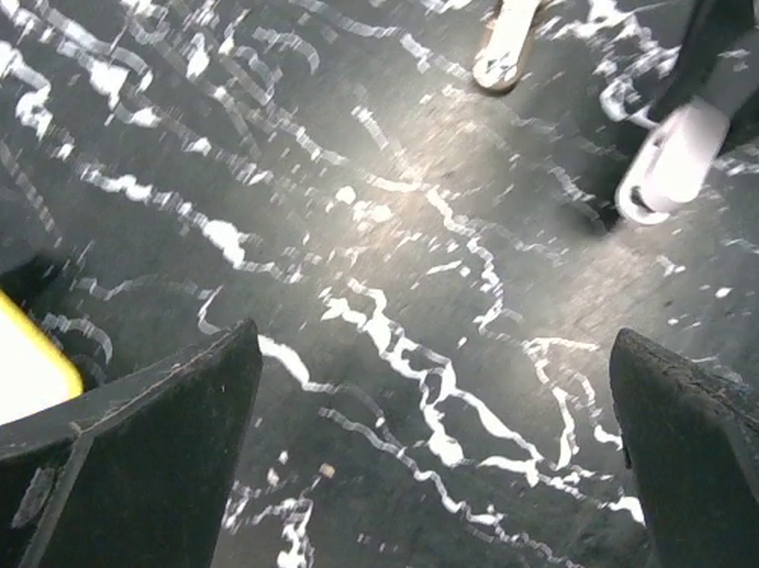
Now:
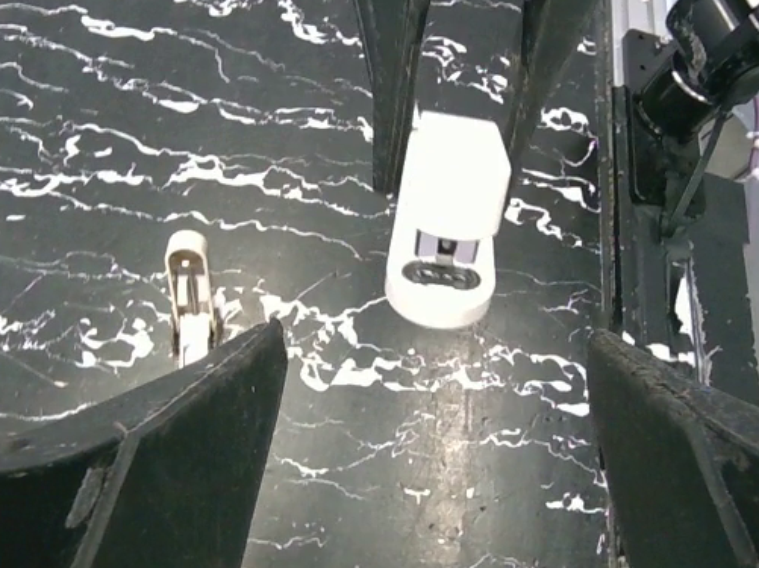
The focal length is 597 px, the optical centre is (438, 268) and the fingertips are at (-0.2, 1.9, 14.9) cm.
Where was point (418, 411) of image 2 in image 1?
[708, 186]
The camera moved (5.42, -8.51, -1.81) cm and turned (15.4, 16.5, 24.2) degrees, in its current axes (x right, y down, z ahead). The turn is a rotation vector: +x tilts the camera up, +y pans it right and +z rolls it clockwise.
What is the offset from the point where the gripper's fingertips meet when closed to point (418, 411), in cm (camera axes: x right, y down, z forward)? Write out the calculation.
Same point in image 1: (708, 186)
Lens distortion: small
With the camera's turn undone = (708, 186) rotated by (-15.4, -16.5, -24.2) degrees = (502, 284)
Shift in y = 284 - 411 = -127 px
Pixels from centre = 284 - 268 = 16 px
Depth = (focal length * move down - pixels from centre * move ahead) / shift = (597 * (-8.51) - 16 * (-1.81)) / (-127) = (-5080.47 - (-28.96)) / (-127) = -5051.51 / (-127) = 39.8 cm
Right of the camera = (x - centre x) * depth / focal length = (418 - 438) * 39.8 / 597 = -1.3 cm
Down from the camera = (y - centre y) * depth / focal length = (411 - 268) * 39.8 / 597 = 9.5 cm
From the fingertips = (right, down, depth) - fingertips = (-1.3, 9.5, 39.8) - (-0.2, 1.9, 14.9) = (-1.1, 7.6, 24.9) cm
Would the fingertips close on that exact spot? no
